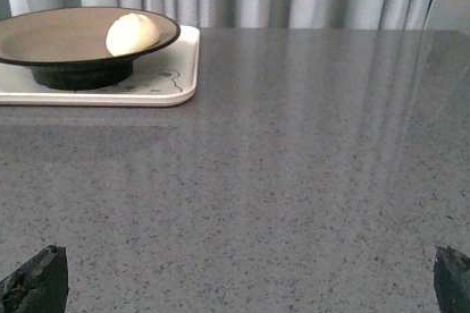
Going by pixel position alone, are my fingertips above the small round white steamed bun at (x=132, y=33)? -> No
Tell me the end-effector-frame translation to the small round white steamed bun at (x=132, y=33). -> 8.4 cm left, 5.2 cm down, 39.2 cm forward
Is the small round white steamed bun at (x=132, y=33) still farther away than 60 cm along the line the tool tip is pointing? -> No
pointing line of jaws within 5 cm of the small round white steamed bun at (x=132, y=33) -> No
